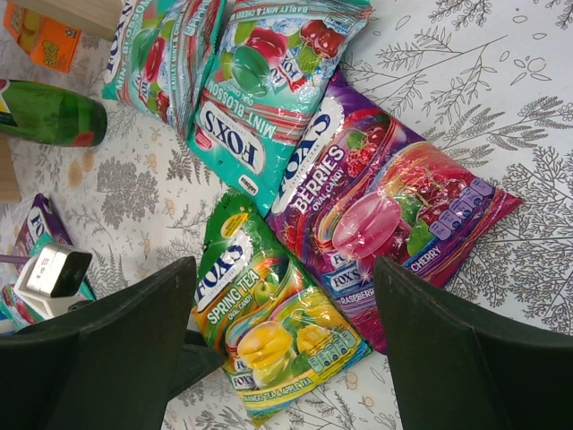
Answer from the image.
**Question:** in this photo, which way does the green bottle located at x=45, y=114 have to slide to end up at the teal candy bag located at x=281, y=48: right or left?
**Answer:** right

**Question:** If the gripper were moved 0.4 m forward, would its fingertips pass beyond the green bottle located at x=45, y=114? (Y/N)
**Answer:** Y

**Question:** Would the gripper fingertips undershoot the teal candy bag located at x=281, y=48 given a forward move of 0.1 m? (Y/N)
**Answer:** Y

